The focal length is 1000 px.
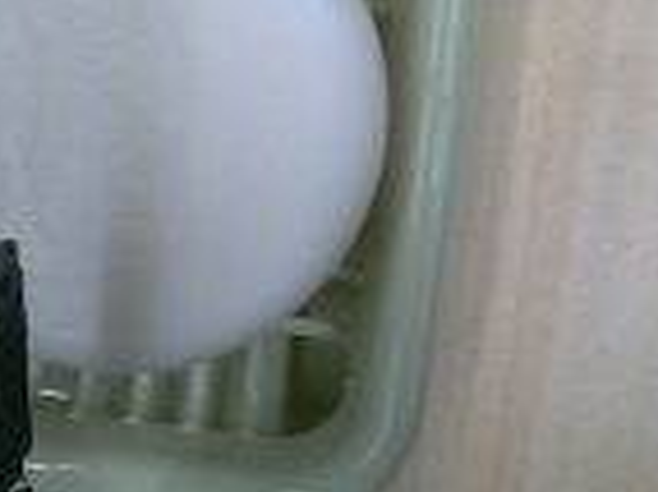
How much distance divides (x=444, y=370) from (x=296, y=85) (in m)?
0.073

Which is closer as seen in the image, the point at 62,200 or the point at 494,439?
the point at 62,200

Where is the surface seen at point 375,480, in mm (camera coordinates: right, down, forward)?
(6, 33, 141)

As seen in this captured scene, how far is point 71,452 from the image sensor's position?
0.472ft

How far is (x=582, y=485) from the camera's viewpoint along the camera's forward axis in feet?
0.571

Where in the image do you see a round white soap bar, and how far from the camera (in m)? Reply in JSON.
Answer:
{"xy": [121, 108], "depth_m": 0.114}

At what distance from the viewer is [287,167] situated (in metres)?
0.117

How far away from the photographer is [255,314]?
0.121 meters

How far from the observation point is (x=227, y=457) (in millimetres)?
146

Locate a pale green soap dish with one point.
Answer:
(453, 154)

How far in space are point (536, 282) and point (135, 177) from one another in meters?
0.080

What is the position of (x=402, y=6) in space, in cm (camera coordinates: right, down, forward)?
(1.0, -3.2, 13.5)

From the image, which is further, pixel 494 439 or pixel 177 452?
pixel 494 439

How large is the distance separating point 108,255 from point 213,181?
0.050 feet

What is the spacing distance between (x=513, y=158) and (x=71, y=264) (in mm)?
80

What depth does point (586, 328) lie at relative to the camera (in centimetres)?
17.0

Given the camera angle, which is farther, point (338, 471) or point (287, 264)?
point (338, 471)

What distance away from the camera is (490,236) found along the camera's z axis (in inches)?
6.63

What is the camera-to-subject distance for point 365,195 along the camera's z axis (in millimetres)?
122
